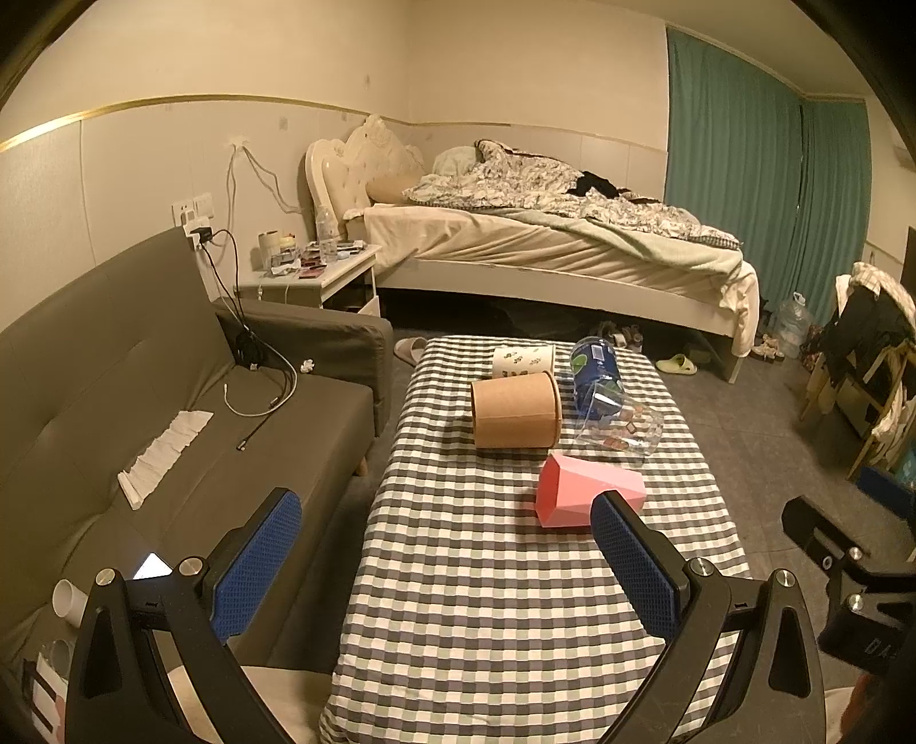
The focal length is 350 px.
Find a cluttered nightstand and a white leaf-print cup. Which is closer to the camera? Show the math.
Cluttered nightstand: pixel (321, 269), depth ≈ 106.8 cm
White leaf-print cup: pixel (524, 358), depth ≈ 44.2 cm
Comparison: 44.2 < 106.8
Answer: white leaf-print cup
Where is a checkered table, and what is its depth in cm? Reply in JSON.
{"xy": [487, 601], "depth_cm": 25.0}
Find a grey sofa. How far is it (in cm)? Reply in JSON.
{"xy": [143, 401], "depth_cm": 61.4}
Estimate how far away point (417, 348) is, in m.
1.513
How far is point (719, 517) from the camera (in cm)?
28.9
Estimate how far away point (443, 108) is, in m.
2.114
